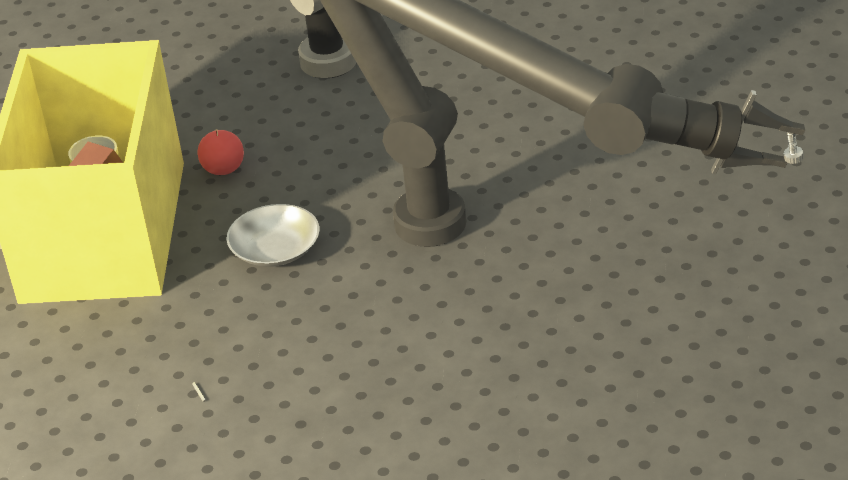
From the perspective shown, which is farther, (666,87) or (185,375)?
(666,87)

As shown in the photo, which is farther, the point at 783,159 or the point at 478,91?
the point at 478,91

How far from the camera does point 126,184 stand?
248.0 cm

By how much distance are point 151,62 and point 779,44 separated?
3.216 ft

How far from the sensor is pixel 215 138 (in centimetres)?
276.9

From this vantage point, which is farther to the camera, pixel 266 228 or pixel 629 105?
pixel 266 228

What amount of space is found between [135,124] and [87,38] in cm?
63.5

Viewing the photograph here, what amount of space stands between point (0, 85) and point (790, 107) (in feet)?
4.082

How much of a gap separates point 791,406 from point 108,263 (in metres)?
0.926

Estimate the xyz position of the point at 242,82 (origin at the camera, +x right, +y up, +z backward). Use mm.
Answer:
(-286, 248, -2987)

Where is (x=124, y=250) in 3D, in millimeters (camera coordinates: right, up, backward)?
(-403, -14, -2552)

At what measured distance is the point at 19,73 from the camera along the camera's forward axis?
8.720ft

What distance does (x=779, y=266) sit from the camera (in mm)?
2542

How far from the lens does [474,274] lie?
8.468ft

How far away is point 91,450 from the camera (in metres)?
2.380

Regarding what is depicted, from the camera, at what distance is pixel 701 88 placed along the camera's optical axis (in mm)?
2872

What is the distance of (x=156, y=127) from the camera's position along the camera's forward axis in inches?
103.91
